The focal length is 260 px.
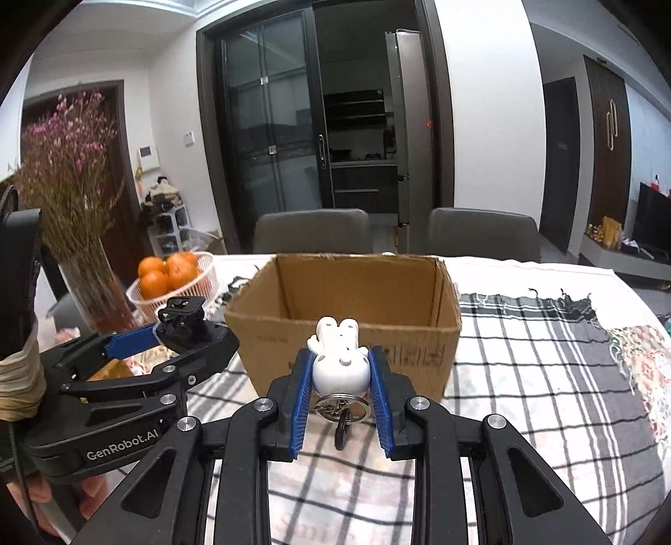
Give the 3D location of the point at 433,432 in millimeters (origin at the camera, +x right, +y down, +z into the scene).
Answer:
(27, 41, 63)

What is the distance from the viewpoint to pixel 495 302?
452 millimetres

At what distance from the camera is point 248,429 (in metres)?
0.065

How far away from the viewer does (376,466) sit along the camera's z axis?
0.232m

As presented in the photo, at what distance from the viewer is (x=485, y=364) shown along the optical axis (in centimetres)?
32.9

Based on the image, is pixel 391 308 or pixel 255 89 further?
pixel 255 89

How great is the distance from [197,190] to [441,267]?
187.0cm

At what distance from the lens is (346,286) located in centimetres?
36.1

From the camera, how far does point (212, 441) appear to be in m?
0.063

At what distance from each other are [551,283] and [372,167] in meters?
3.009

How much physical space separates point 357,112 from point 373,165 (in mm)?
788

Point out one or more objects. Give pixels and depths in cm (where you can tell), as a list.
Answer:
- vase (84, 260)
- white rabbit (340, 361): 10.2 cm

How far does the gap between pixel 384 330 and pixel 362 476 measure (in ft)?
0.549

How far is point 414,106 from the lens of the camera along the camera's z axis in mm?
1237

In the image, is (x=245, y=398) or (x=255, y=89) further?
(x=255, y=89)

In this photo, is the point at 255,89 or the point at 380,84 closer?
the point at 255,89

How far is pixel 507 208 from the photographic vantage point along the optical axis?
121.6cm

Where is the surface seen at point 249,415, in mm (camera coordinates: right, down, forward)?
(-29, 40, 72)
